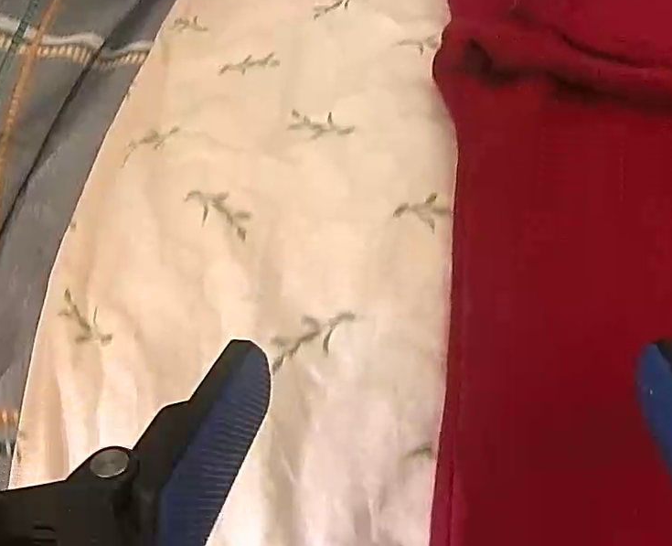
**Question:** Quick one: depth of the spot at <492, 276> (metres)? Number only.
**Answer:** 0.142

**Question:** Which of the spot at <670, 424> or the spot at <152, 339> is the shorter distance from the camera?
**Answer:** spot at <670, 424>

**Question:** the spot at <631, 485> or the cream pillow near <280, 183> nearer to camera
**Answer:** spot at <631, 485>

